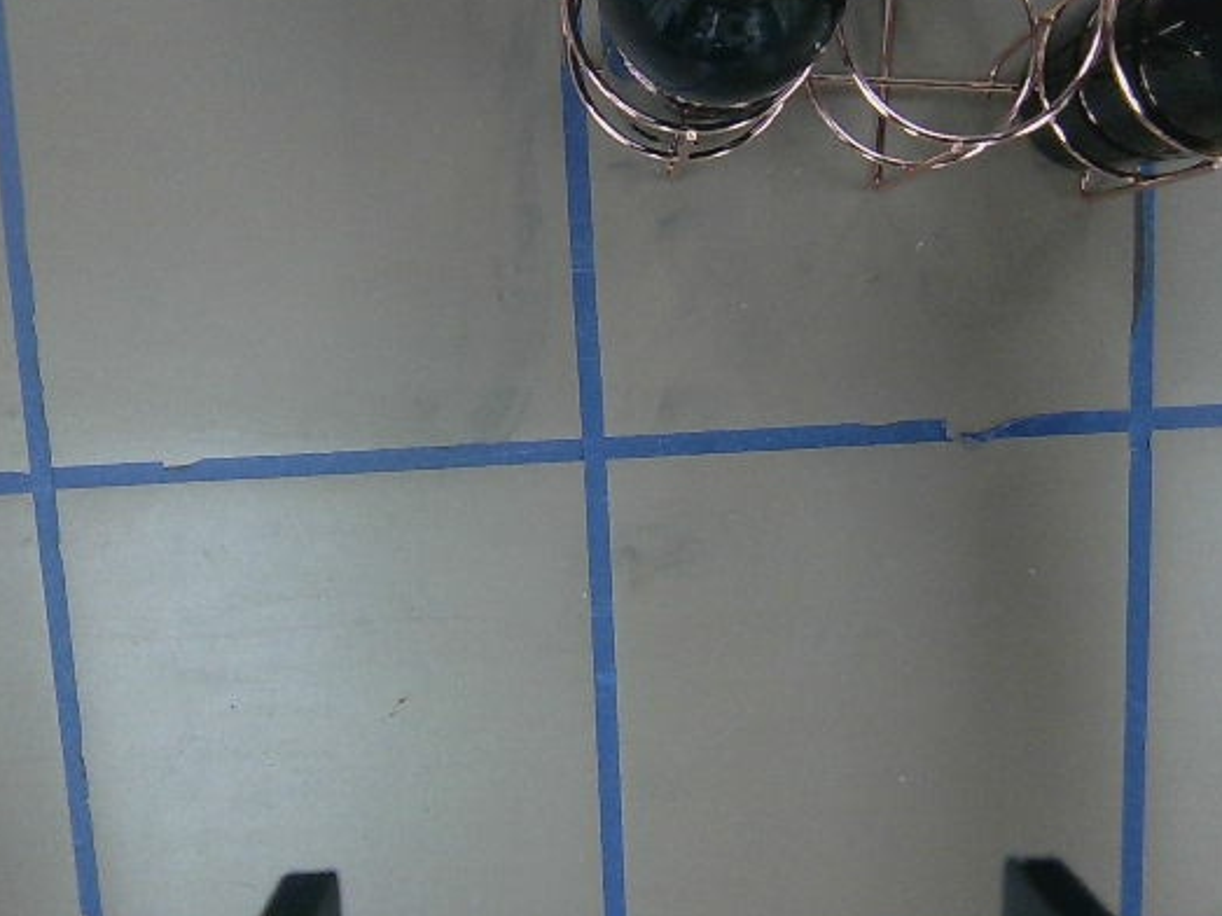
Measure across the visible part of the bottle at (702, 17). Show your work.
True size ~ 6.5 cm
Edge pixels: (601, 17), (837, 17)
Size in pixels = 837 - 601 = 236 px
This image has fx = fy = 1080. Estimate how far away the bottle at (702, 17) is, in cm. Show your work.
Distance = focal length * true size / size in pixels = 1080 * 6.5 / 236 = 29.7 cm
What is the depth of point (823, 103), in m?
0.452
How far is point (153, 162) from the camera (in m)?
0.460
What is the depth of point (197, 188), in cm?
46.1
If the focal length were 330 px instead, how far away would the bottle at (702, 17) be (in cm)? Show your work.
Distance = focal length * true size / size in pixels = 330 * 6.5 / 236 = 9.1 cm
